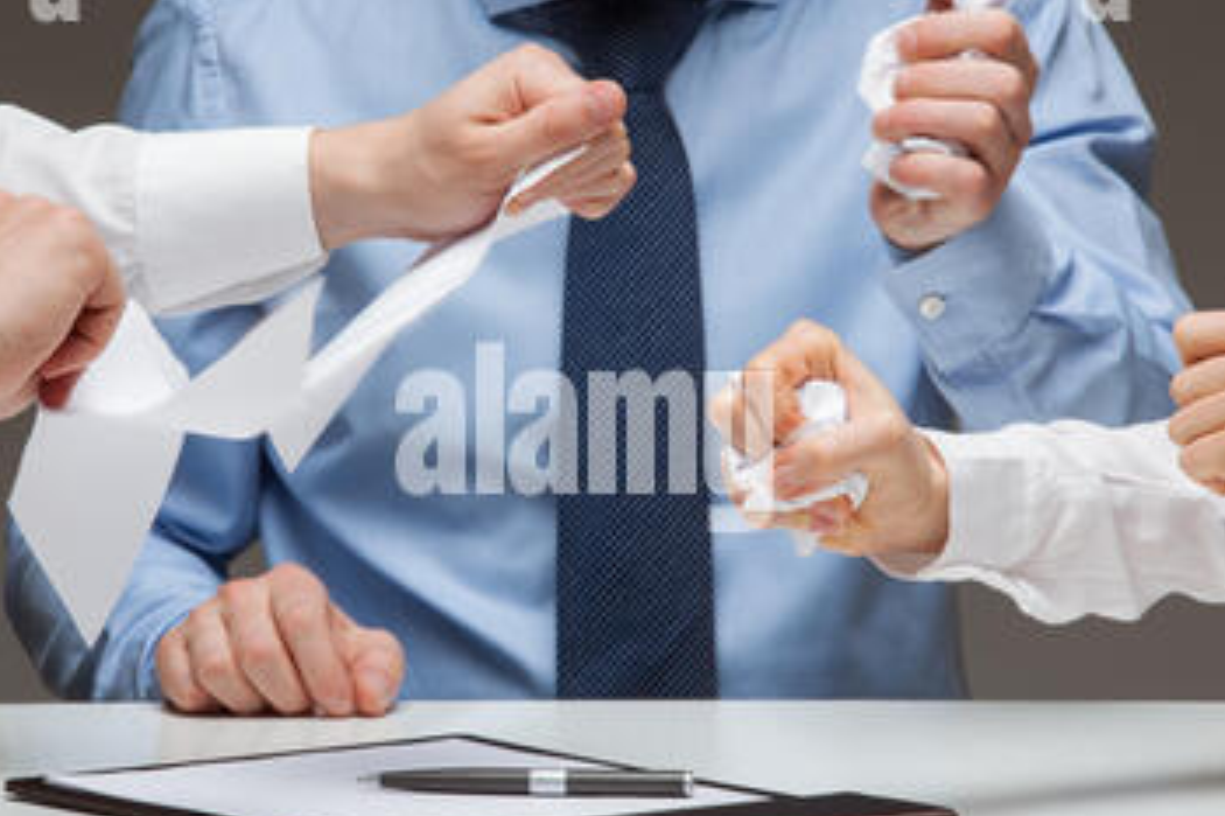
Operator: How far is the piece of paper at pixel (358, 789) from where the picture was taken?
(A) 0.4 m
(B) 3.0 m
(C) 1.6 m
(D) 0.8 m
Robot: C
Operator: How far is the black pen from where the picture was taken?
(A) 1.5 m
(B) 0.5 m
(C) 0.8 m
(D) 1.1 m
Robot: A
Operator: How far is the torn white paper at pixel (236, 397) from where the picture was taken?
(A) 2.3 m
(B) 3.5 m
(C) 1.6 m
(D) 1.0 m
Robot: C
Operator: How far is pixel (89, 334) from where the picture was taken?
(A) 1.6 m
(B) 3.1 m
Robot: A
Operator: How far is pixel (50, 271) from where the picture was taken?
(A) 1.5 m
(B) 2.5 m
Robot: A
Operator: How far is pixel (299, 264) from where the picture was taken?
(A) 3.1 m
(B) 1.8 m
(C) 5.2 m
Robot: B
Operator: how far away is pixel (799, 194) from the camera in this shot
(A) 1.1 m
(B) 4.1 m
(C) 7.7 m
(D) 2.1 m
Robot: D
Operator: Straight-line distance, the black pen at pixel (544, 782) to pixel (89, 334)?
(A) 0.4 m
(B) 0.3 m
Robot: B
